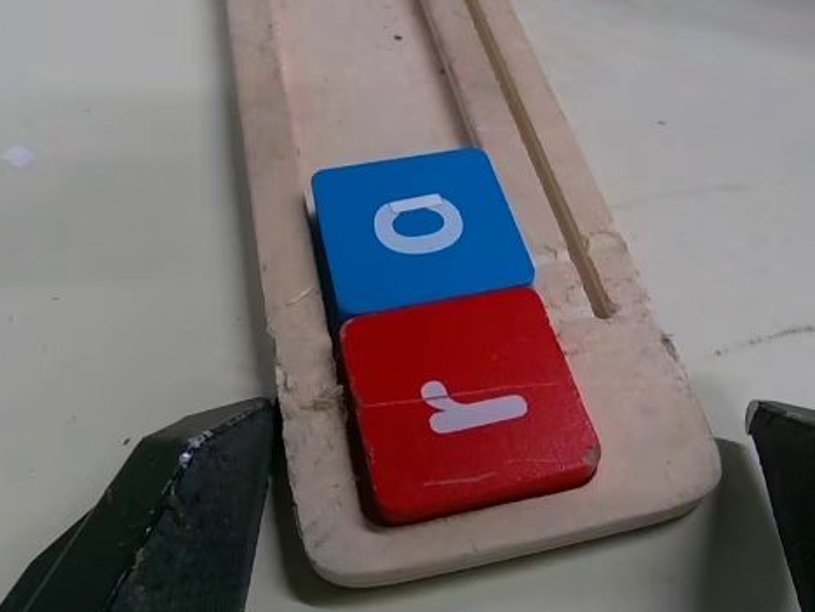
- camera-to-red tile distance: 4 inches
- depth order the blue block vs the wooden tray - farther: the wooden tray
